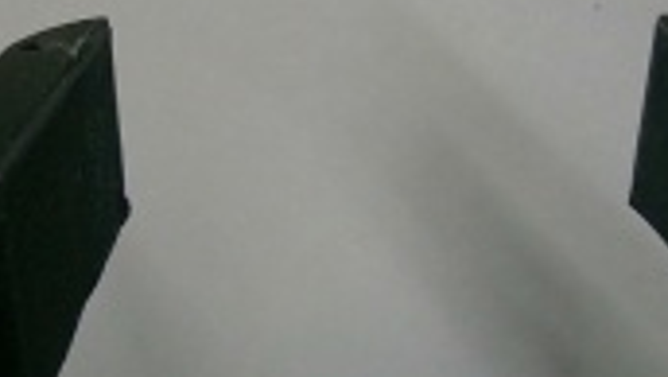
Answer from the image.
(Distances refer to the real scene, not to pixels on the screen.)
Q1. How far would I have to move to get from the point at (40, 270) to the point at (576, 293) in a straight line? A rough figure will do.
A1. They're about 0.09 metres apart.

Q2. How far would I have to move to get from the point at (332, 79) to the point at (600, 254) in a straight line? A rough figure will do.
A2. They're about 0.06 metres apart.

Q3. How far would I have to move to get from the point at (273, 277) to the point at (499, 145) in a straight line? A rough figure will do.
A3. They're about 0.05 metres apart.

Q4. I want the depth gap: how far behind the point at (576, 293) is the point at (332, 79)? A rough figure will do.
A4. That's about 0.03 metres.

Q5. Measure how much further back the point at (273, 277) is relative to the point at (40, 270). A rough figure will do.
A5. Close to 0.08 metres.

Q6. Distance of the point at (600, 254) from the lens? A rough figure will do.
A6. It's 0.15 metres away.

